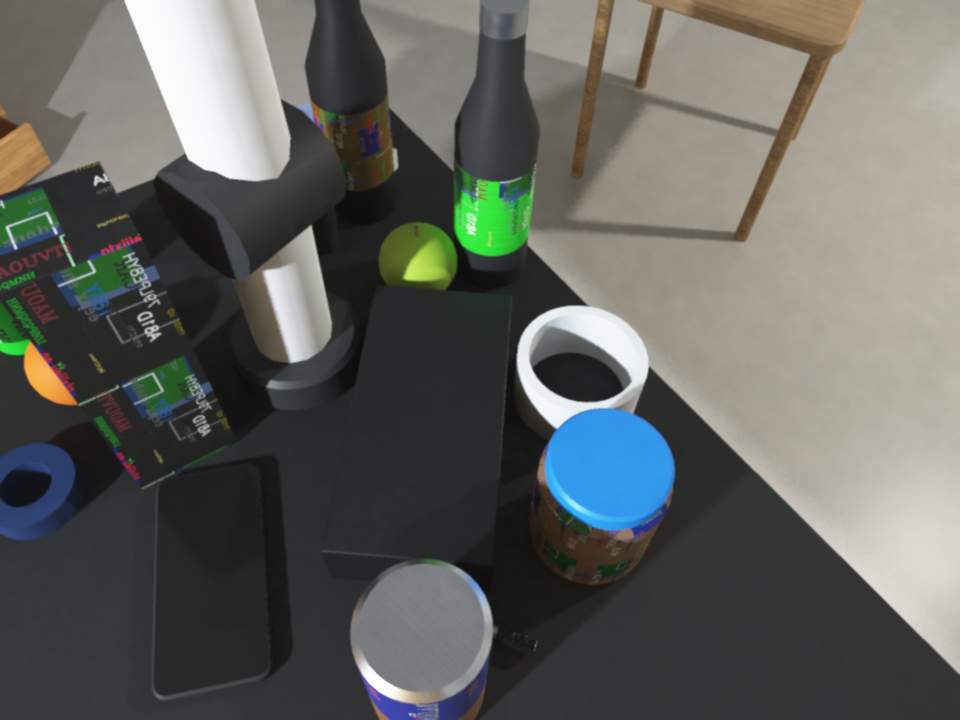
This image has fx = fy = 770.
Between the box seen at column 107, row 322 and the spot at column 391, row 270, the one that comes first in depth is the box seen at column 107, row 322.
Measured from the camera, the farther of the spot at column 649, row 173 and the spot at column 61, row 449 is the spot at column 649, row 173.
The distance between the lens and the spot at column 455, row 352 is 536 mm.
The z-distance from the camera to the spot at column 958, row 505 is 1271 mm.
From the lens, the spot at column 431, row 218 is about 676 mm away.
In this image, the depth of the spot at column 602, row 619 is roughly 478 mm.
